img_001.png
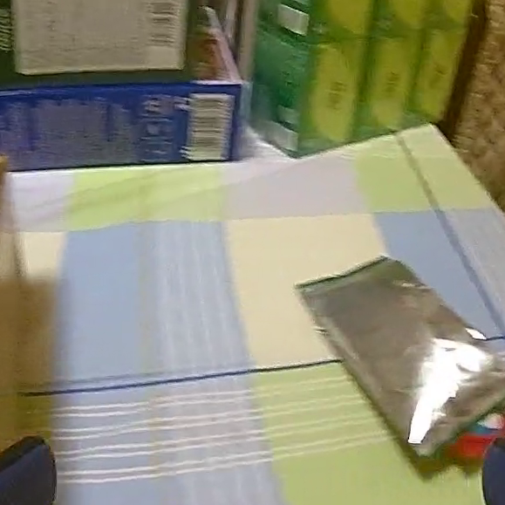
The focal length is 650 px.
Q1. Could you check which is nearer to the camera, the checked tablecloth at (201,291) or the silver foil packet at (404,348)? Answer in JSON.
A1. {"result": "silver foil packet"}

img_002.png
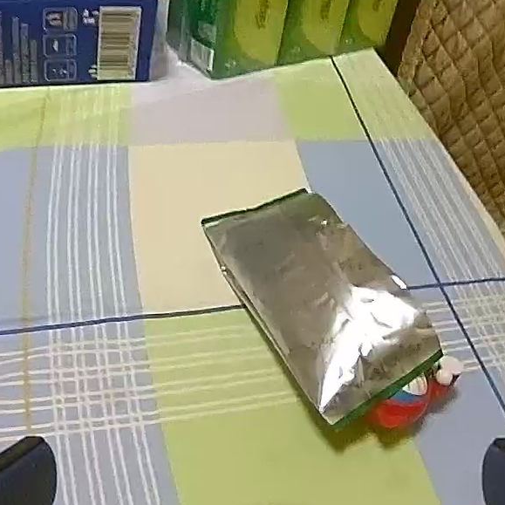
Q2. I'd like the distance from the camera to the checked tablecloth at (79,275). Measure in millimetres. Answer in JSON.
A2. {"result_mm": 422}

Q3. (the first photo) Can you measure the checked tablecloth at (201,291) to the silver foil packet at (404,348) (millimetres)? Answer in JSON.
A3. {"result_mm": 176}

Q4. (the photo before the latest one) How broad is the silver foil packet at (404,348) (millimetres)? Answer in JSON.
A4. {"result_mm": 85}

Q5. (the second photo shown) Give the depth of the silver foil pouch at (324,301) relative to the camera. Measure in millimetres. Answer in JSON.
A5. {"result_mm": 377}

